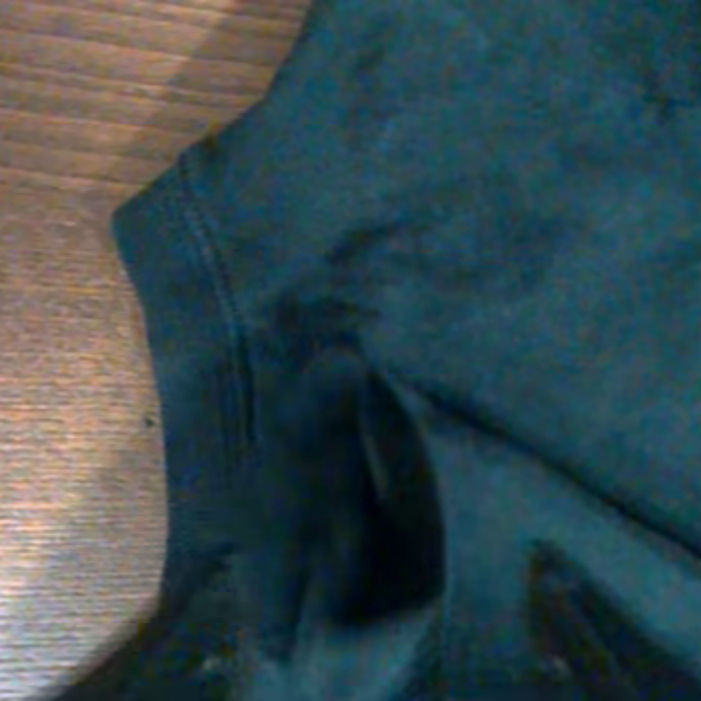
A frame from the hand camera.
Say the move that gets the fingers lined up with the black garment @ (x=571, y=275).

right by 48 mm, up by 17 mm

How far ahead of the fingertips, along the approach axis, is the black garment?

approx. 87 mm

